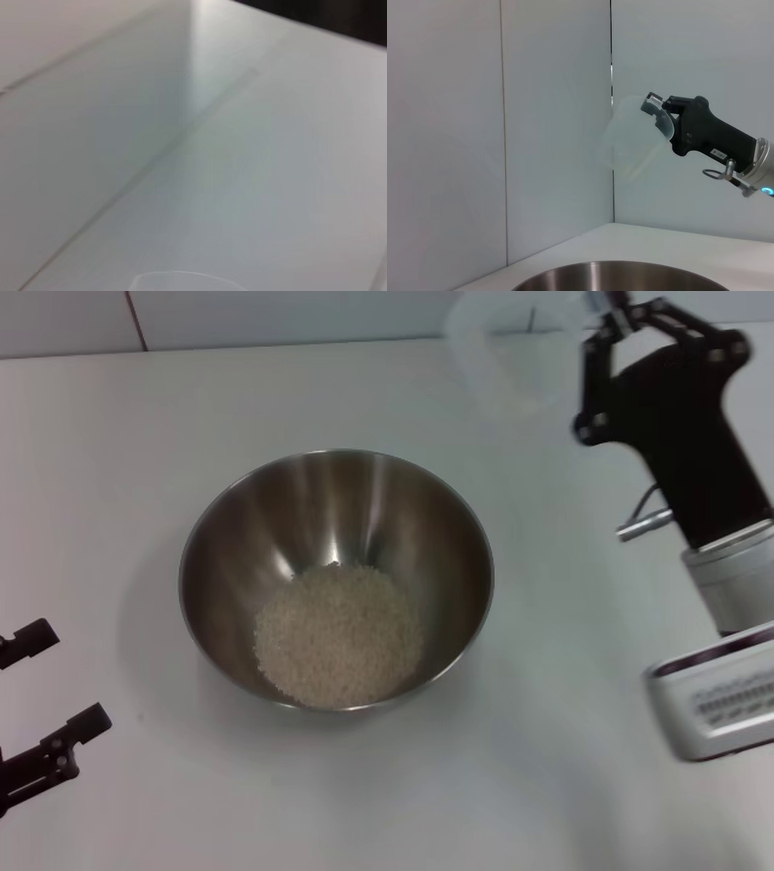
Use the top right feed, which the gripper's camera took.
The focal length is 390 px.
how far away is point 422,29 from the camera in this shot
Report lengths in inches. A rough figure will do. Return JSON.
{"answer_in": 23}

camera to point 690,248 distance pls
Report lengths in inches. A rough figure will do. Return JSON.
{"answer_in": 32}

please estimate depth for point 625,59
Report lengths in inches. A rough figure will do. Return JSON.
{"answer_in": 41}

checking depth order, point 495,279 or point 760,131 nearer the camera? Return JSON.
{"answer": "point 495,279"}

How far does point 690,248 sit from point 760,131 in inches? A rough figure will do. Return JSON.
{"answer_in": 12}

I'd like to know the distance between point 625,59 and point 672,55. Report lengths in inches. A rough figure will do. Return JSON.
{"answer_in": 5}

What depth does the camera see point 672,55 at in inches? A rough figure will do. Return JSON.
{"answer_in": 38}

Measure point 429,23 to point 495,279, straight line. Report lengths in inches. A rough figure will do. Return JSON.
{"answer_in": 17}

